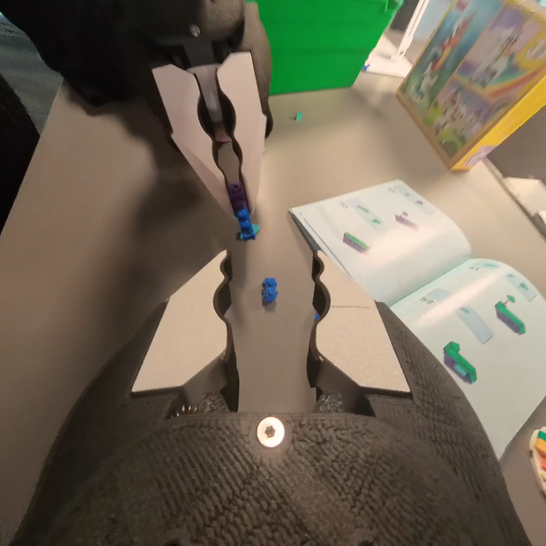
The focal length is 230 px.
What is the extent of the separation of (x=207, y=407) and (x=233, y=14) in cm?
21.6

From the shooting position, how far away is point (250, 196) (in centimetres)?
16.0

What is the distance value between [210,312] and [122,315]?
0.339ft

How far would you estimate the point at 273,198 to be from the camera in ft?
0.769

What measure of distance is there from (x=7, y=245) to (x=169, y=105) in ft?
0.482

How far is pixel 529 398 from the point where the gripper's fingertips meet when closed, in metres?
0.230

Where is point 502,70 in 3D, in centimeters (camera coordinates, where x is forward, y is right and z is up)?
(27.2, 27.3, 24.1)

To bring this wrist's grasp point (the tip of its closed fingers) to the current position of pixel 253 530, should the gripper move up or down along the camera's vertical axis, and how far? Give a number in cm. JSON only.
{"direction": "down", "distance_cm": 5.6}

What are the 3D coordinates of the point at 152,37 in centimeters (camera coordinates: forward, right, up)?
(14.2, -7.4, 14.5)

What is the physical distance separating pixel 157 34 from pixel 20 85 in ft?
6.482

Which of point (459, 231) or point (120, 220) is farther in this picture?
point (459, 231)

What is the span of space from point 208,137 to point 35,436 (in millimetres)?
193

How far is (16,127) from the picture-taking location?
19.4cm

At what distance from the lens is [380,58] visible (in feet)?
1.535

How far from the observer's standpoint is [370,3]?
0.282 metres

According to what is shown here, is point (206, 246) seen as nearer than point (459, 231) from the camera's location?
Yes

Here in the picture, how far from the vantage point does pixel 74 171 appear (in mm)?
196

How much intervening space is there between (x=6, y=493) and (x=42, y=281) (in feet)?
0.366

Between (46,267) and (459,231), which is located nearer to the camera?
(46,267)

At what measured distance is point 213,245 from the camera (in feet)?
0.639

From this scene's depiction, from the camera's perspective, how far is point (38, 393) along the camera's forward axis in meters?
0.127

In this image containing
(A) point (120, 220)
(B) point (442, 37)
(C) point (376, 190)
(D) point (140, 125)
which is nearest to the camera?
(A) point (120, 220)

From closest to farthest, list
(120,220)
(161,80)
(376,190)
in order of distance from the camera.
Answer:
(161,80), (120,220), (376,190)

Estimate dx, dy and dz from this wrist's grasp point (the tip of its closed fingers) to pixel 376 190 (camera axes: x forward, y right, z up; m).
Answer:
(0.121, 0.125, 0.085)

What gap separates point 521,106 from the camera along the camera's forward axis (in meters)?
0.269

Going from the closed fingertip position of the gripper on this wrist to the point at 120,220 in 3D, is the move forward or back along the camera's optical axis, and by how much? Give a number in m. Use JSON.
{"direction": "forward", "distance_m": 0.032}

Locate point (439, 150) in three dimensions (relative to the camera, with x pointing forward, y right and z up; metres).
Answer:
(0.350, 0.254, 0.186)
